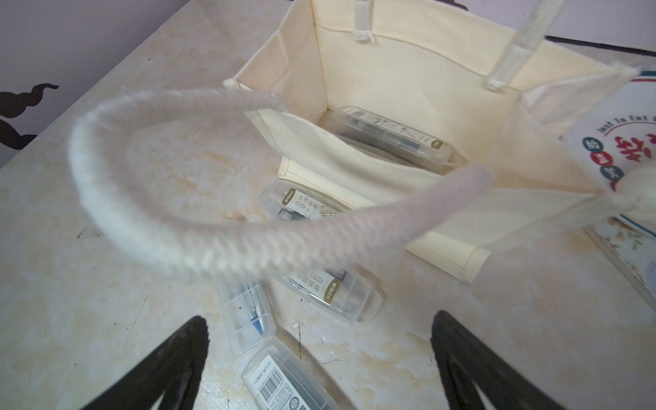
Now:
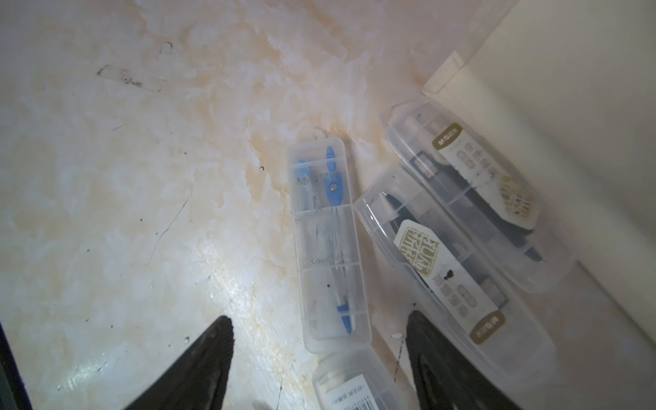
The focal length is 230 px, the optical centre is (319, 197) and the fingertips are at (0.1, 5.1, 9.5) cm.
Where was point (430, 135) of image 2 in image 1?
[281, 199]
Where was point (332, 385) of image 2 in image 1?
[252, 371]
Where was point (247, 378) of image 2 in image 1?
[204, 405]
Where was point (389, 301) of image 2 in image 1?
[285, 305]
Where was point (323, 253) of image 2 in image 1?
[236, 287]
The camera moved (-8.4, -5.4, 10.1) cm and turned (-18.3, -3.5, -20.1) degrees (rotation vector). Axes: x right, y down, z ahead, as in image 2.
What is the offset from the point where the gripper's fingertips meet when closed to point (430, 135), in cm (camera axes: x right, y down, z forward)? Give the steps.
In image 1: (281, 199)
Lens distortion: small
Without the rotation = (281, 199) rotated by (18.3, 3.5, 20.1) degrees = (308, 113)
Parallax in x = 308 - 430 = -122 px
Pixels from centre = 308 - 319 = -11 px
Depth = (focal length × move right - pixels from centre × move ahead) / parallax = (230 × (-8.4) - (-11) × 10.1) / (-122) = (-1932 - (-111.1)) / (-122) = -1820.9 / (-122) = 14.9 cm
Right of the camera ≈ 7.2 cm
Down from the camera ≈ -3.7 cm
Offset = (right, down, depth) - fingertips = (7.2, -3.7, 14.9) - (0.1, 5.1, 9.5) = (7.1, -8.8, 5.4) cm
Would closing now pinch that exact spot? no
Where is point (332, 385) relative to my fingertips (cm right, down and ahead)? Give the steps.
In image 1: (252, 371)
Lens distortion: small
Without the rotation = (252, 371) rotated by (18.3, 3.5, 20.1) degrees = (240, 250)
Parallax in y = 250 - 385 = -135 px
Pixels from centre = 250 - 197 = 53 px
Depth = (focal length × move down - pixels from centre × move ahead) / parallax = (230 × (-5.4) - 53 × 10.1) / (-135) = (-1242 - 535.3) / (-135) = -1777.3 / (-135) = 13.2 cm
Right of the camera ≈ 0.7 cm
Down from the camera ≈ 10.1 cm
Offset = (right, down, depth) - fingertips = (0.7, 10.1, 13.2) - (0.1, 5.1, 9.5) = (0.6, 5.0, 3.7) cm
Would closing now pinch that exact spot? no
